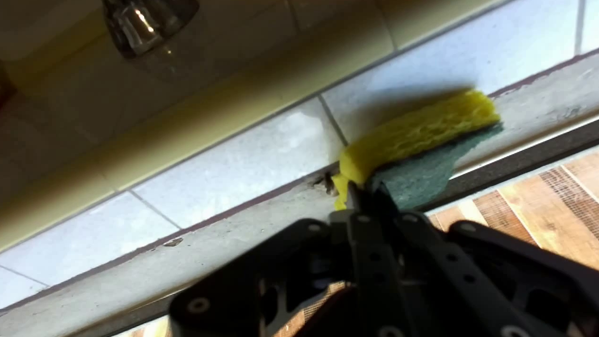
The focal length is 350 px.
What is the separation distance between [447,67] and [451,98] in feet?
0.05

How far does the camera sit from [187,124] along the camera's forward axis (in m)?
0.16

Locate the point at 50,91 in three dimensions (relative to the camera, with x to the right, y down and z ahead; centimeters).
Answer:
(-23.0, -7.2, 32.3)

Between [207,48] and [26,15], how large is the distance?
1.126 ft

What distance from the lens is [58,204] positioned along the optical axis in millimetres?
183

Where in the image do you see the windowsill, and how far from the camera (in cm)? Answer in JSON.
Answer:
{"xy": [256, 160], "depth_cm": 17.4}

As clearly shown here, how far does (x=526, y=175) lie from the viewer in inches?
9.47

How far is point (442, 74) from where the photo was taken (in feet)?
0.50

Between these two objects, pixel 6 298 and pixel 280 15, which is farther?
pixel 6 298

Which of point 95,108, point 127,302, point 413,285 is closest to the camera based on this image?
point 413,285

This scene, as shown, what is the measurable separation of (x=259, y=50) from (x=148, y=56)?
0.12m

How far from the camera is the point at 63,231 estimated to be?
194 mm

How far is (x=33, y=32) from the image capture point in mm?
394

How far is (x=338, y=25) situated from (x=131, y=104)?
123mm

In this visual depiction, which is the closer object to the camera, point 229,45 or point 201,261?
point 229,45

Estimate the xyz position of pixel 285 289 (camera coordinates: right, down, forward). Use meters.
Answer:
(-0.005, 0.040, 0.114)

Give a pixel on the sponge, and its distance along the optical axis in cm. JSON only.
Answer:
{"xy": [417, 141], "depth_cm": 14.6}

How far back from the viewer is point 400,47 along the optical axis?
0.14 meters

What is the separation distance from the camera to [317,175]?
188 millimetres
